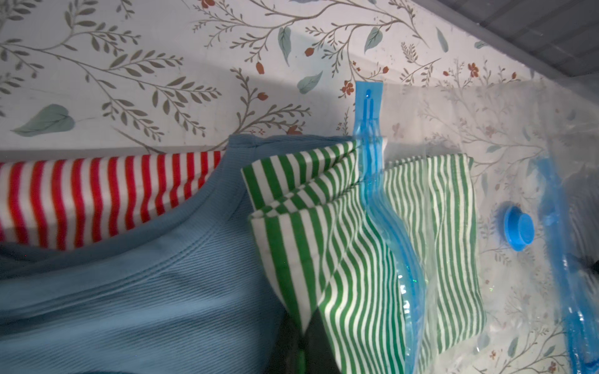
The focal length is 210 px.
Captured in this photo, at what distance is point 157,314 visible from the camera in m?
0.121

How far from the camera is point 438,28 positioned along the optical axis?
9.83 inches

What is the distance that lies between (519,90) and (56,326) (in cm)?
50.5

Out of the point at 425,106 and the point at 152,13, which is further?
the point at 425,106

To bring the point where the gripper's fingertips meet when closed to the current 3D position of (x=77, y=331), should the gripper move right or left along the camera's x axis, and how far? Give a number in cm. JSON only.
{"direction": "left", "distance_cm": 11.7}

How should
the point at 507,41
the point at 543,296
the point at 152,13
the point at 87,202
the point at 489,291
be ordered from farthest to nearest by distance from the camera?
the point at 507,41 > the point at 543,296 > the point at 489,291 > the point at 152,13 > the point at 87,202

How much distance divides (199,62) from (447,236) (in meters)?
0.290

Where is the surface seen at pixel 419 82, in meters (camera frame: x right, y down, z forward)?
(0.136, -0.110, 0.238)

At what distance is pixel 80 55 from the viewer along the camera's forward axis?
14.7 cm

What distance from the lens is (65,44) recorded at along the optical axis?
145 millimetres

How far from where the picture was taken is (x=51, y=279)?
0.110 m

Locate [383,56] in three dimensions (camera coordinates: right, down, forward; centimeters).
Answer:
(9.1, -13.0, 22.4)

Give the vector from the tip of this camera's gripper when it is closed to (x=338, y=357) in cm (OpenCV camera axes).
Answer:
(2.6, 5.7, 4.6)

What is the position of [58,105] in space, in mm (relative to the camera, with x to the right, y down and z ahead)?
(-163, -52, 142)

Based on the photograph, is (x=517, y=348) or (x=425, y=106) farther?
(x=517, y=348)

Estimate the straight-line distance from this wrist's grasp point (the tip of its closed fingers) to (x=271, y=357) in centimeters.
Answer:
3.4

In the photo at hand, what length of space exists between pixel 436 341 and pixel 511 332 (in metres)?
0.134

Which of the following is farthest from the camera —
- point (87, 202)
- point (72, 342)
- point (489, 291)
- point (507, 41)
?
point (507, 41)

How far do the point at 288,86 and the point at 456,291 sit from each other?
26.9 cm

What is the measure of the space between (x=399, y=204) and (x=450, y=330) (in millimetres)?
146

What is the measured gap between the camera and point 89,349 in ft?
0.371

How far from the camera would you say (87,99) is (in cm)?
14.7

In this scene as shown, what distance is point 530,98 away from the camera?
0.297m

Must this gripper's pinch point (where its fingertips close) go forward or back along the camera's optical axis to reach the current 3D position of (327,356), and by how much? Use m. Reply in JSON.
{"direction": "back", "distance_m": 0.033}

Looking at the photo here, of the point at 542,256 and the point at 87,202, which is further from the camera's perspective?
the point at 542,256

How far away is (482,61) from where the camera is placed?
0.271m

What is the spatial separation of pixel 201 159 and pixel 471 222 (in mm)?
291
